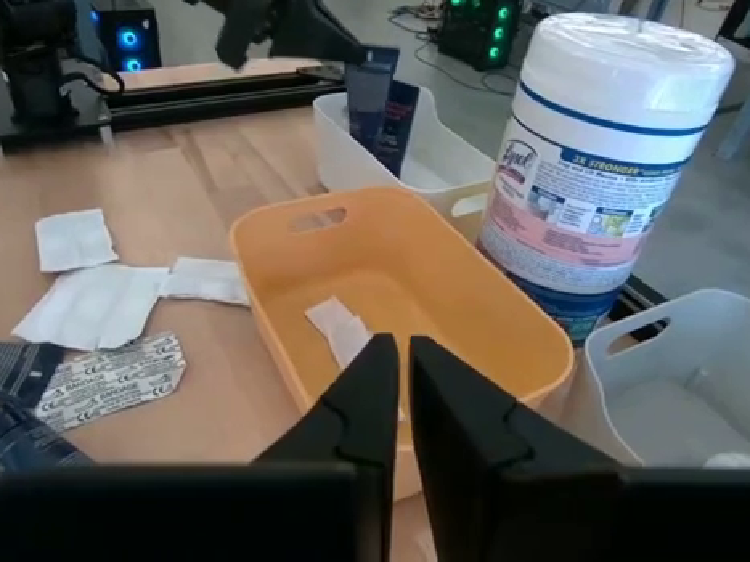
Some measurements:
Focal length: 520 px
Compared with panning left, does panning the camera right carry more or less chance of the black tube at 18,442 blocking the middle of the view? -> less
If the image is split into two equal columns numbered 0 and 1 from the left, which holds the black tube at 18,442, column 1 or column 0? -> column 0
